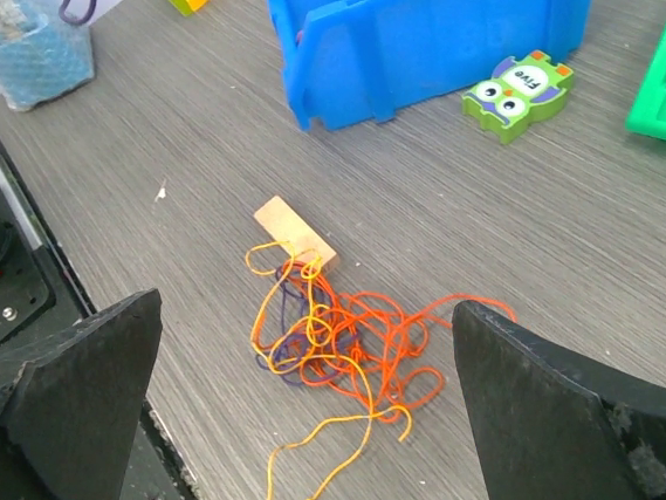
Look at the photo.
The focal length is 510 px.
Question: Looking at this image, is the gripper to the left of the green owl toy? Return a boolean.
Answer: True

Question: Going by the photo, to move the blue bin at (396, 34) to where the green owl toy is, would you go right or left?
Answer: right

